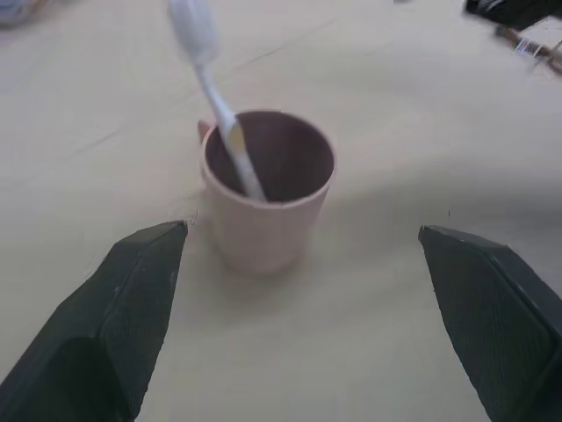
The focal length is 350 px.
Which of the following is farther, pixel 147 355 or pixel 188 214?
pixel 188 214

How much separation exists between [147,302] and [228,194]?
0.127 metres

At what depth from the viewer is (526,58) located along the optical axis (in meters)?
0.485

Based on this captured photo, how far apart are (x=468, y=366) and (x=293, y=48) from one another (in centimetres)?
44.4

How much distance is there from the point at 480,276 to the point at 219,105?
0.580ft

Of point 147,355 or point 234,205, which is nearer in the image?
point 147,355

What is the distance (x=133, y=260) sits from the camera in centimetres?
7.0

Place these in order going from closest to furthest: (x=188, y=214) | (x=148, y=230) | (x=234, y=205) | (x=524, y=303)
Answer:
(x=524, y=303)
(x=148, y=230)
(x=234, y=205)
(x=188, y=214)

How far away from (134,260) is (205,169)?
14.1 cm

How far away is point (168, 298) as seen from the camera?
0.084 meters

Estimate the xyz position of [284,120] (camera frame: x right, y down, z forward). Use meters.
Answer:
(0.003, -0.061, 0.230)

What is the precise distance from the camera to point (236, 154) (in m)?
0.212

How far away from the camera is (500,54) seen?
0.487 meters

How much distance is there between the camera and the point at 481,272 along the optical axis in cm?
7.3

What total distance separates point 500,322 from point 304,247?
0.702ft

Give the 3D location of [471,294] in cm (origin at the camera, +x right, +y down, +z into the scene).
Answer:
(4.2, 1.8, 7.6)

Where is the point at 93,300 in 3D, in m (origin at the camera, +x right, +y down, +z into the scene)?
(-0.033, 0.016, 0.061)

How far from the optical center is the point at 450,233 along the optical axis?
3.60 inches

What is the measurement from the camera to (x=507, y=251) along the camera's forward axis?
2.94 inches

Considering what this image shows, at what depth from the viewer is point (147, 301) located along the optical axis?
7.2cm

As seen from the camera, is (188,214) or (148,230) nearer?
(148,230)

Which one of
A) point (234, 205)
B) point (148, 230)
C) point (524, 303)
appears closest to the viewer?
point (524, 303)
